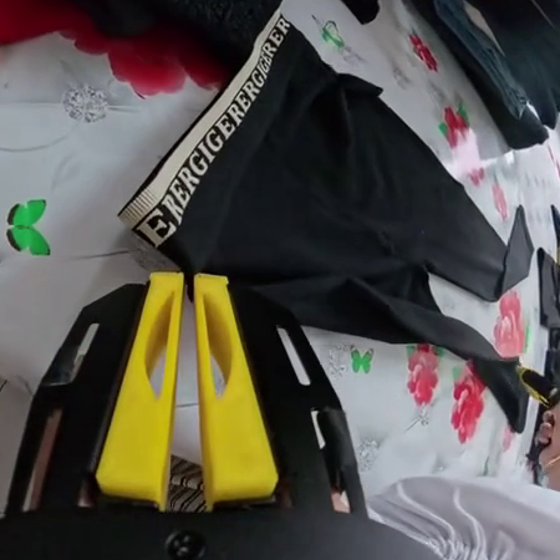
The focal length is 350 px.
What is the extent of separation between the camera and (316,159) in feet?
1.209

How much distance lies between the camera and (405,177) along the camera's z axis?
463 mm

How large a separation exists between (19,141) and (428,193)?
20.12 inches

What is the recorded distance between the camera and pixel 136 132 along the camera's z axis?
0.251 meters

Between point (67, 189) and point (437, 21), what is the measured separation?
2.778ft

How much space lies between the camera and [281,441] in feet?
0.234

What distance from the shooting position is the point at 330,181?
376 millimetres

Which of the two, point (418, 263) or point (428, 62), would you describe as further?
point (428, 62)

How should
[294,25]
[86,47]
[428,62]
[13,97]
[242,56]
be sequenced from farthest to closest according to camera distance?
[428,62], [294,25], [242,56], [86,47], [13,97]

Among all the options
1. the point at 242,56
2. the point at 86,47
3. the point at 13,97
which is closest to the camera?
the point at 13,97

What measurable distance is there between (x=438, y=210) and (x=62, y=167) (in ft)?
1.634

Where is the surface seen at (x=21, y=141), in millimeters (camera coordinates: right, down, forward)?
(-182, -103, 194)

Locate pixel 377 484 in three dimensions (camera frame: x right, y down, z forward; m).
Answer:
(0.131, 0.245, 0.386)

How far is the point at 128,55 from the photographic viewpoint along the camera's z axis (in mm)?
250

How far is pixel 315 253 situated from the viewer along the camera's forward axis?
352mm

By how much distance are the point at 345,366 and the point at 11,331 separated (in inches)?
12.16

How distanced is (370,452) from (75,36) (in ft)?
1.697

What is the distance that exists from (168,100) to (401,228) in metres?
0.315

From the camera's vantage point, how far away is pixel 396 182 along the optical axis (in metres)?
0.449

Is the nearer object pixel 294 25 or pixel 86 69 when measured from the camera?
pixel 86 69

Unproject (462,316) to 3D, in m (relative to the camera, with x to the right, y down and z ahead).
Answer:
(0.299, 0.058, 0.541)

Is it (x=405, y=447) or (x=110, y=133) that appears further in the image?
(x=405, y=447)

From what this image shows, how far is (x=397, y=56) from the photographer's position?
20.70 inches
